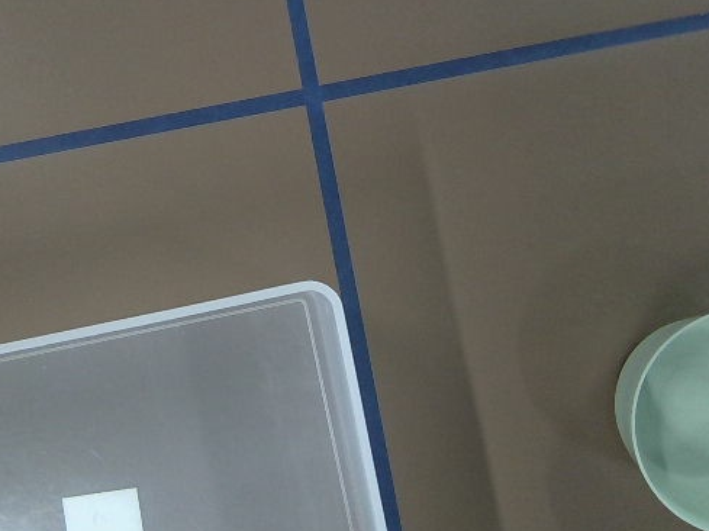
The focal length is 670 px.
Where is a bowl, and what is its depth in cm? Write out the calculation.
Position in the image: (692, 443)
Opposite edges: (678, 321), (678, 518)
Apparent size = 518 - 321 = 197 px
True size ~ 11.2 cm
Depth = focal length * true size / apparent size = 670 * 11.2 / 197 = 38.1 cm
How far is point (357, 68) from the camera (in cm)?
39.9
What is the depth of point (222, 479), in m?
0.396
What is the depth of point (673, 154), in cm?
39.4
